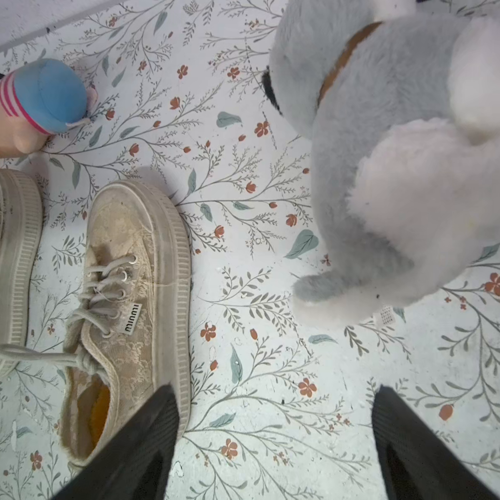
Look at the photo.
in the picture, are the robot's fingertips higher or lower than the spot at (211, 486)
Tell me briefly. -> In the picture, the robot's fingertips appear higher than the spot at (211, 486).
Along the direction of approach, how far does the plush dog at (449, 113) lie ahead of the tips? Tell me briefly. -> 0.088 m ahead.
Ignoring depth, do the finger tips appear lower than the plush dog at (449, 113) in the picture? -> Yes.
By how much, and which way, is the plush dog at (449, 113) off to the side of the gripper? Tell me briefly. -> Looks like 0.085 m right.
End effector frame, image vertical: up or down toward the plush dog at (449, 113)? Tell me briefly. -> Needs to go up.
